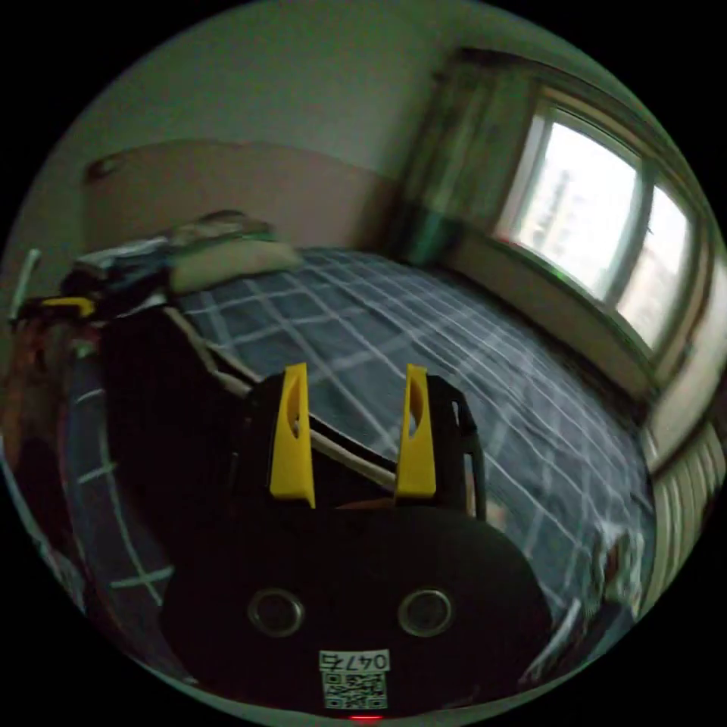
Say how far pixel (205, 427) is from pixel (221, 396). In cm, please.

Approximately 7.2 centimeters

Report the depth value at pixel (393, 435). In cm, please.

Approximately 42.4 centimeters

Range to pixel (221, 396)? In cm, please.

Approximately 35.4 centimeters

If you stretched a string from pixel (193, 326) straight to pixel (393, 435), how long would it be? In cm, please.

Approximately 58.6 centimeters

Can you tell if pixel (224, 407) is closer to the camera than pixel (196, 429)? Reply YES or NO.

NO

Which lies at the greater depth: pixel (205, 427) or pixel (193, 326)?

Pixel (193, 326)

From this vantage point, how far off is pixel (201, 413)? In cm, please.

Approximately 31.6 centimeters

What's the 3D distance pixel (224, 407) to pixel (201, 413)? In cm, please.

Approximately 4.5 centimeters

